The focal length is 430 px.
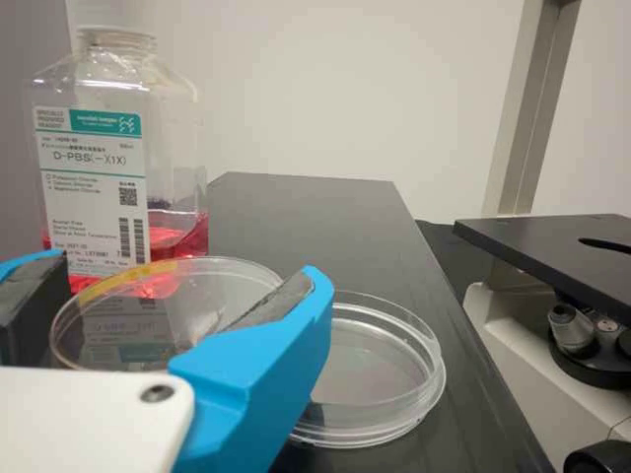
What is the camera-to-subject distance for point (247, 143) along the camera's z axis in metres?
1.086

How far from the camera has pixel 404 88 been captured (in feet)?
3.272

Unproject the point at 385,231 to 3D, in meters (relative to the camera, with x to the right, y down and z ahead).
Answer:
(0.064, -0.004, 0.398)

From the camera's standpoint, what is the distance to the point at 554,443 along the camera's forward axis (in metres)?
0.305

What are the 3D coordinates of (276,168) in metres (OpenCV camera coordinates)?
(-0.102, -0.173, 1.097)

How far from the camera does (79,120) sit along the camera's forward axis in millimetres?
213

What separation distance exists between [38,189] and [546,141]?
1.285 feet

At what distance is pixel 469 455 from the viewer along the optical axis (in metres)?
0.151

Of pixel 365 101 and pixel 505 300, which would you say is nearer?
pixel 505 300

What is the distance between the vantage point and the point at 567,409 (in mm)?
293

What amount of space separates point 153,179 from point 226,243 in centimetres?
12.2

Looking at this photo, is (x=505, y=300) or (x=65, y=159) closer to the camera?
(x=65, y=159)

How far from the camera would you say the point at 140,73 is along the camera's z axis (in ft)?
0.718

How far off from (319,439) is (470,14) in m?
1.010

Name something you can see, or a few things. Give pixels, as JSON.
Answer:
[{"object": "lid", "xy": [163, 302]}]

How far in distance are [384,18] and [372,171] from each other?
34.0cm

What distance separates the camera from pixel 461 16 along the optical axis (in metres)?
0.935

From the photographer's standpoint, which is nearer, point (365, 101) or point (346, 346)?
point (346, 346)
